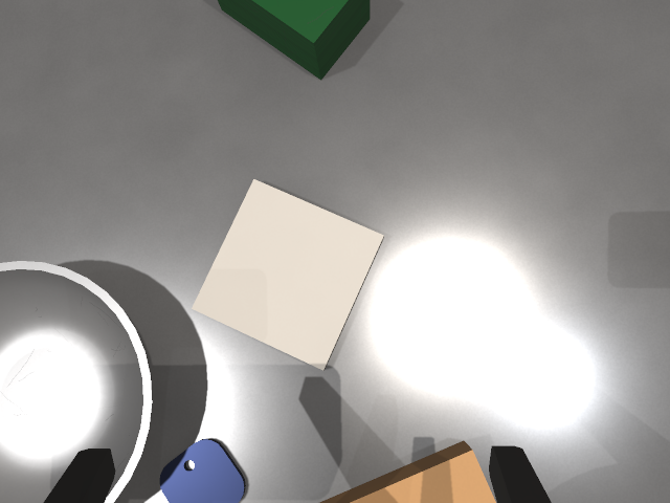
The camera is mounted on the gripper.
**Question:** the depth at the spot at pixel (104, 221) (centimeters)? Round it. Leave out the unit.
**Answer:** 25

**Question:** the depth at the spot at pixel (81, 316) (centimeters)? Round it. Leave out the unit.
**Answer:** 23

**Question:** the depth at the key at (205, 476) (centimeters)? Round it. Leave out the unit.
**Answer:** 23

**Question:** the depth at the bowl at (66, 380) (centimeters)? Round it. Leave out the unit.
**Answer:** 23

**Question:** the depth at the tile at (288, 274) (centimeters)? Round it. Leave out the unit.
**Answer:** 23

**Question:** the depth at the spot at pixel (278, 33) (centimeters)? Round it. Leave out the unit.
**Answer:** 23

